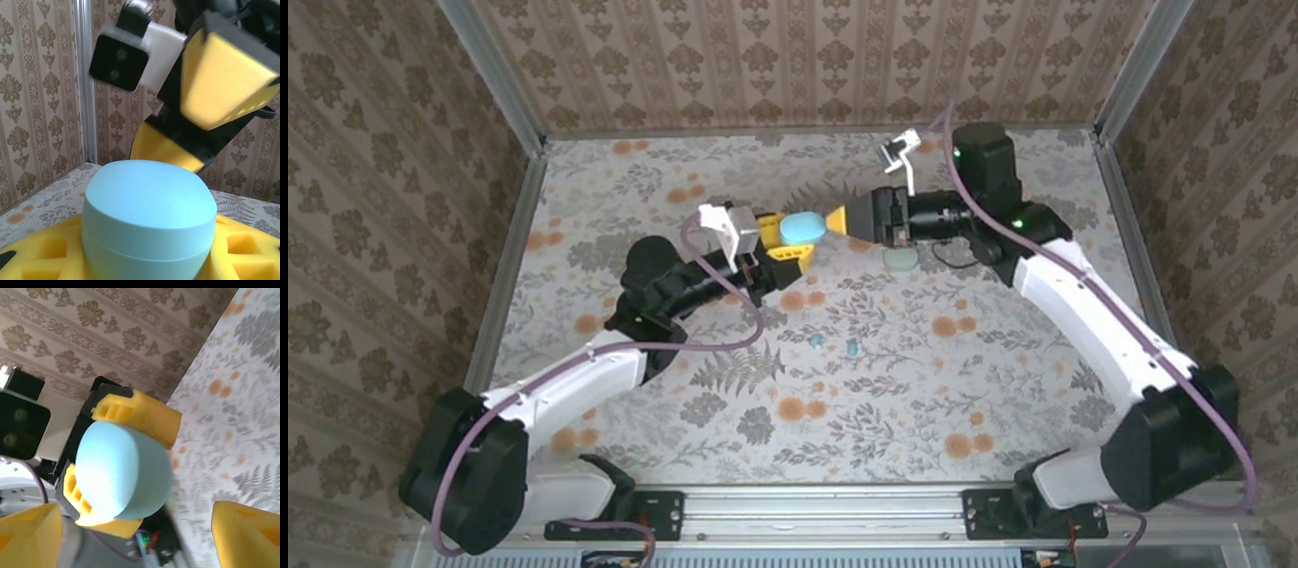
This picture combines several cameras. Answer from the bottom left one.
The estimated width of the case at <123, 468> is 4cm.
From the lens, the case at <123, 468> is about 10cm away.
